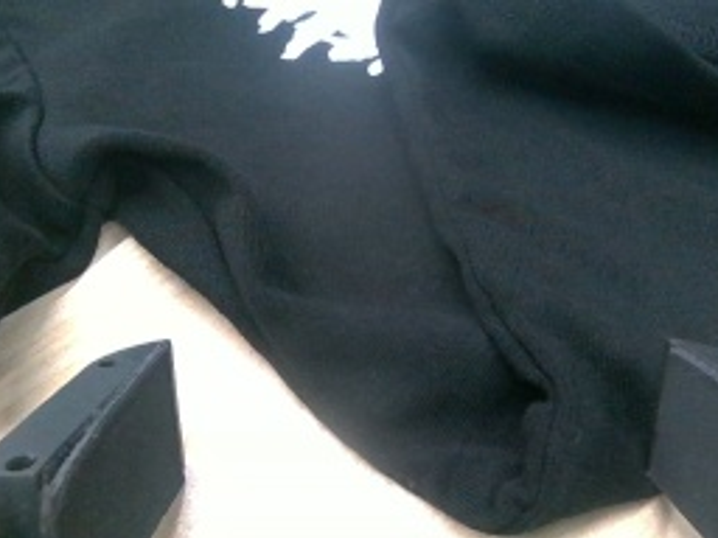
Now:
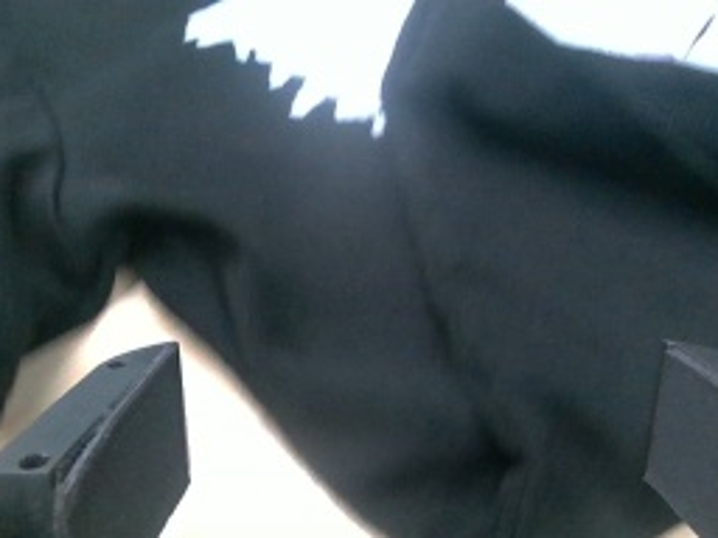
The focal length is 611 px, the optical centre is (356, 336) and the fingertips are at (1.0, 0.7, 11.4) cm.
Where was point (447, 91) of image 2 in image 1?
[447, 21]
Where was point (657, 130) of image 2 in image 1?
[676, 45]
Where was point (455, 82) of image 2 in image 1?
[457, 11]
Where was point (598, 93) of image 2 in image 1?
[611, 9]
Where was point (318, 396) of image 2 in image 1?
[322, 333]
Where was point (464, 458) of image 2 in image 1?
[482, 391]
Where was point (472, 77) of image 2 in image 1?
[474, 4]
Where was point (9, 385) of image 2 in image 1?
out of view
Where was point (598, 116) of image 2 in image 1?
[611, 34]
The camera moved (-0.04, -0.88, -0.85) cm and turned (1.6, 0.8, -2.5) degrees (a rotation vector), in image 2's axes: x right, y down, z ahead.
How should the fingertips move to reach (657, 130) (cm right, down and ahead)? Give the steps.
In image 1: (676, 45)
Lens distortion: small
With the camera's turn undone = (676, 45) rotated by (-1.6, -0.8, 2.5) degrees = (673, 81)
Shift in y = 81 − 130 = -49 px
Pixels from centre = 81 − 336 = -255 px
Depth = (focal length × move down − pixels from centre × move ahead) / shift = (611 × (-0.88) − (-255) × (-0.85)) / (-49) = (-537.68 − 216.75) / (-49) = -754.43 / (-49) = 15.4 cm
Right of the camera ≈ 7.7 cm
Down from the camera ≈ -5.3 cm
From the fingertips = (right, down, depth) − fingertips = (7.7, -5.3, 15.4) − (1.0, 0.7, 11.4) = (6.7, -6.0, 4.0) cm
Between the fingers? no
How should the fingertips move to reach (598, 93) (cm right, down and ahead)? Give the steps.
In image 1: (611, 9)
Lens distortion: small
With the camera's turn undone = (611, 9) rotated by (-1.6, -0.8, 2.5) degrees = (611, 43)
Shift in y = 43 − 93 = -50 px
Pixels from centre = 43 − 336 = -293 px
Depth = (focal length × move down − pixels from centre × move ahead) / shift = (611 × (-0.88) − (-293) × (-0.85)) / (-50) = (-537.68 − 249.05) / (-50) = -786.73 / (-50) = 15.7 cm
Right of the camera = (x − centre x) × depth / focal length = (598 − 356) × 15.7 / 611 = 6.2 cm
Down from the camera = (y − centre y) × depth / focal length = (93 − 336) × 15.7 / 611 = -6.2 cm
From the fingertips = (right, down, depth) − fingertips = (6.2, -6.2, 15.7) − (1.0, 0.7, 11.4) = (5.2, -6.9, 4.3) cm
Between the fingers? no
